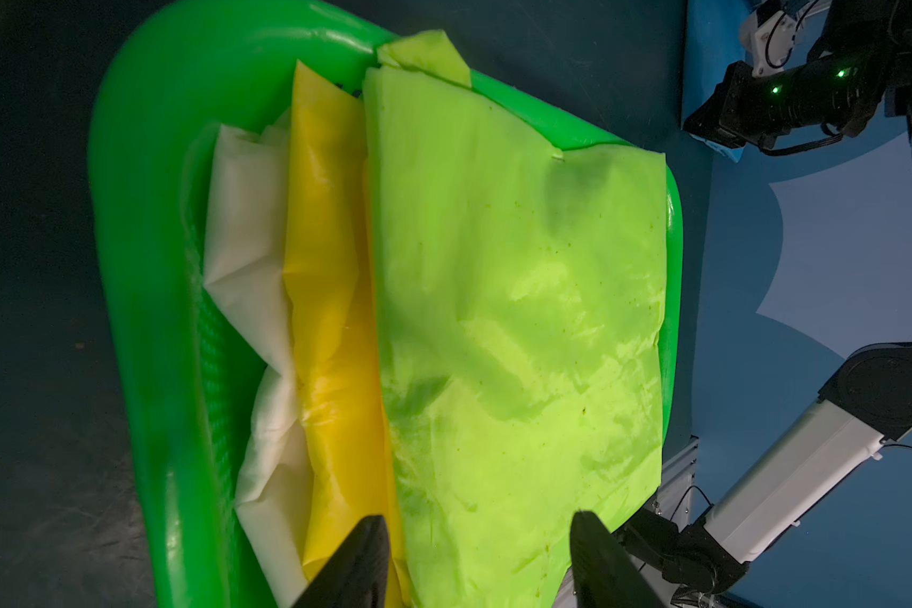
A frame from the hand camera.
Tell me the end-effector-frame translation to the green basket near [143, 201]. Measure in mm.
93 mm left, 67 mm up, 36 mm forward

